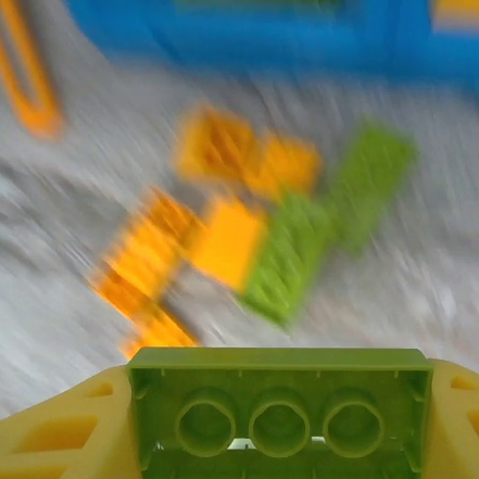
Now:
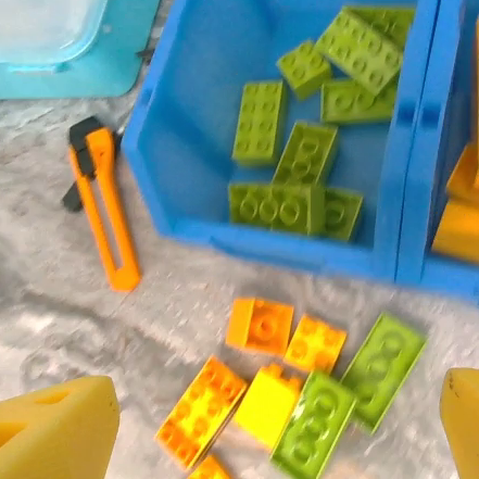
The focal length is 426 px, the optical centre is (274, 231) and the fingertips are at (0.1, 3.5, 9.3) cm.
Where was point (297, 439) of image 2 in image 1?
[265, 274]
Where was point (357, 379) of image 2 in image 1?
[335, 202]
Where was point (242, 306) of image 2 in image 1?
[193, 130]
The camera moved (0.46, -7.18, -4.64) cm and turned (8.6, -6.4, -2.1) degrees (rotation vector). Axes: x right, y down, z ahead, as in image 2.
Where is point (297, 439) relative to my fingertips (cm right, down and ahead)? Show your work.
Same point in image 1: (265, 274)
Lens distortion: small
With the camera's turn undone = (265, 274) rotated by (-8.6, 6.4, 2.1) degrees = (310, 341)
Parallax in y = 341 - 439 = -98 px
Pixels from centre = 341 - 231 = 110 px
Depth = (focal length * move down - pixels from centre * move ahead) / parallax = (426 * (-7.18) - 110 * (-4.64)) / (-98) = (-3058.68 - (-510.4)) / (-98) = -2548.28 / (-98) = 26.0 cm
Right of the camera = (x - centre x) * depth / focal length = (297 - 274) * 26.0 / 426 = 1.4 cm
Down from the camera = (y - centre y) * depth / focal length = (439 - 231) * 26.0 / 426 = 12.7 cm
Offset = (right, down, depth) - fingertips = (1.4, 12.7, 26.0) - (0.1, 3.5, 9.3) = (1.3, 9.2, 16.7) cm
Between the fingers? no
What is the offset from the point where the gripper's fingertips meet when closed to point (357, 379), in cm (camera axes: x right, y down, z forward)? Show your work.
Same point in image 1: (335, 202)
Lens distortion: small
With the camera's turn undone = (335, 202) rotated by (-8.6, 6.4, 2.1) degrees = (385, 269)
Parallax in y = 269 - 379 = -110 px
Pixels from centre = 269 - 231 = 38 px
Depth = (focal length * move down - pixels from centre * move ahead) / parallax = (426 * (-7.18) - 38 * (-4.64)) / (-110) = (-3058.68 - (-176.32)) / (-110) = -2882.36 / (-110) = 26.2 cm
Right of the camera = (x - centre x) * depth / focal length = (357 - 274) * 26.2 / 426 = 5.1 cm
Down from the camera = (y - centre y) * depth / focal length = (379 - 231) * 26.2 / 426 = 9.1 cm
Offset = (right, down, depth) - fingertips = (5.1, 9.1, 26.2) - (0.1, 3.5, 9.3) = (5.0, 5.6, 16.9) cm
Between the fingers? no
